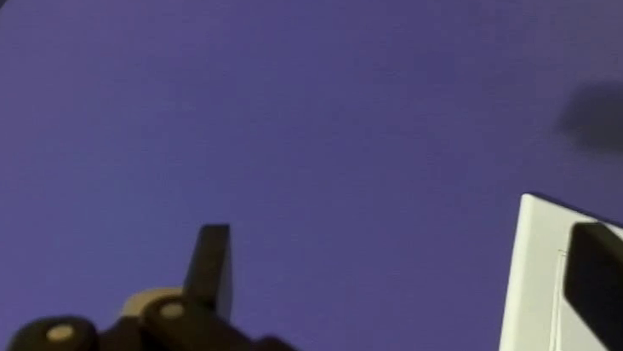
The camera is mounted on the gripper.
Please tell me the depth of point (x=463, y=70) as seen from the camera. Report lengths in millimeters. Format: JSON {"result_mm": 402}
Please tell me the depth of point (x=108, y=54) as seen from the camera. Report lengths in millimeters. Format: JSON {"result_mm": 361}
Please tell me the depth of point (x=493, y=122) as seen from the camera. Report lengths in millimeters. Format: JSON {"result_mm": 390}
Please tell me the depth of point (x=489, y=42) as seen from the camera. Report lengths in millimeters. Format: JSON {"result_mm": 414}
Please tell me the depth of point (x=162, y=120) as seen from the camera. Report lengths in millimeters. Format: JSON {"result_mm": 352}
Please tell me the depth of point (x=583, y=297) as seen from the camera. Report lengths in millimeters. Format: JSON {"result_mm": 155}
